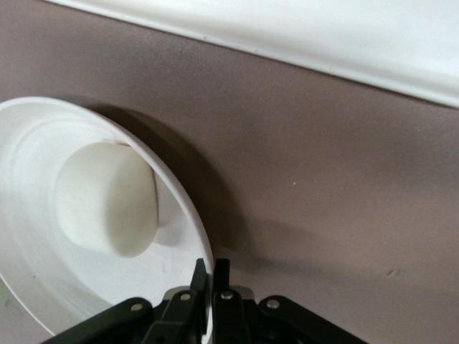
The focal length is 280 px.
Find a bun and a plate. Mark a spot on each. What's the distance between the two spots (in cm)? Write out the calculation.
Bun: at (106, 198), depth ≈ 13.9 cm
Plate: at (29, 143), depth ≈ 18.2 cm
Gap in the image plane ≈ 7.8 cm
Depth gap = 18.2 - 13.9 = 4.3 cm
Distance = √(gap in the image plane² + depth gap²) = √(7.8² + 4.3²) = 8.9 cm
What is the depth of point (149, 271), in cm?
18.8
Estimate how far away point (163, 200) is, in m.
0.160
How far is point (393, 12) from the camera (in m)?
0.100
